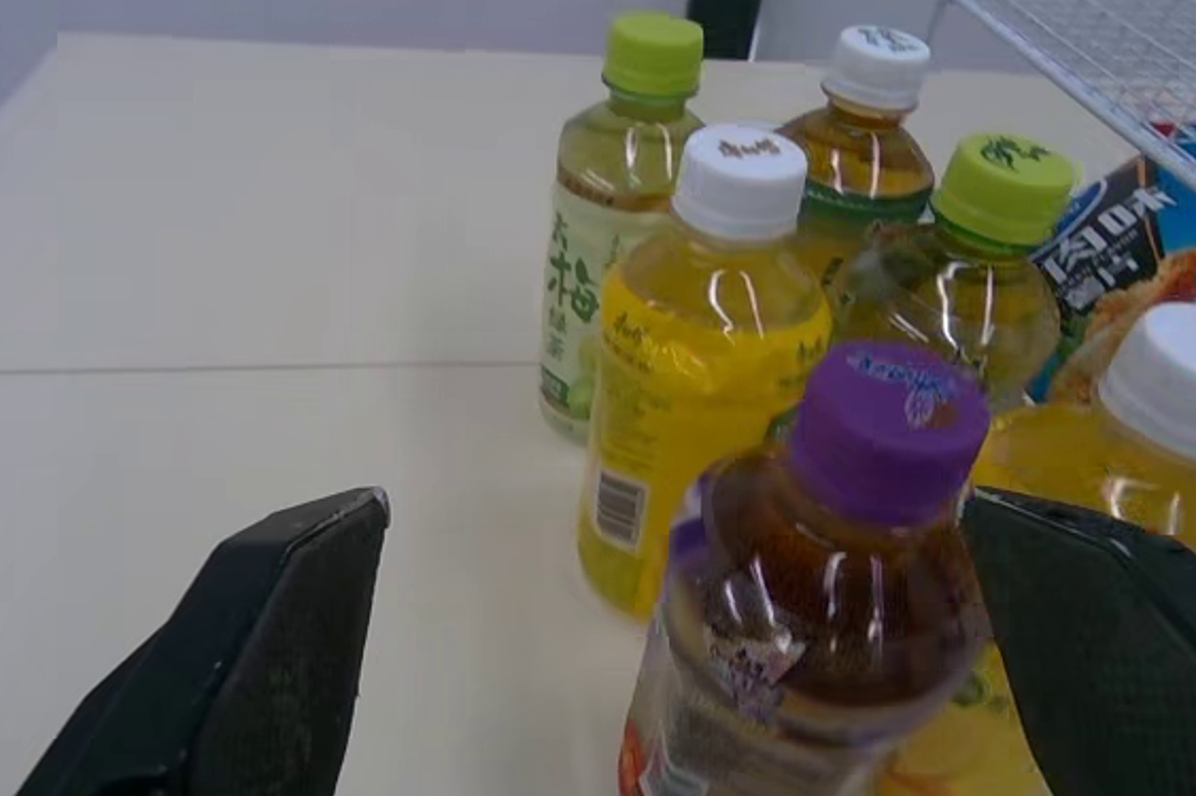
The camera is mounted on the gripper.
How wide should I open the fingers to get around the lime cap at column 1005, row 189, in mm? ~29mm
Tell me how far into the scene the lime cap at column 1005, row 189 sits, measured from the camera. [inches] ~7.8in
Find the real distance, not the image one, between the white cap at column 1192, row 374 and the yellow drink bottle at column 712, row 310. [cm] ~9.9cm
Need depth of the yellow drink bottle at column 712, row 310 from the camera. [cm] ~20.5cm
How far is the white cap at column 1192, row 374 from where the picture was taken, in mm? ~145mm
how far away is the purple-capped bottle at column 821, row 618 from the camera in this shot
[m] ~0.146m
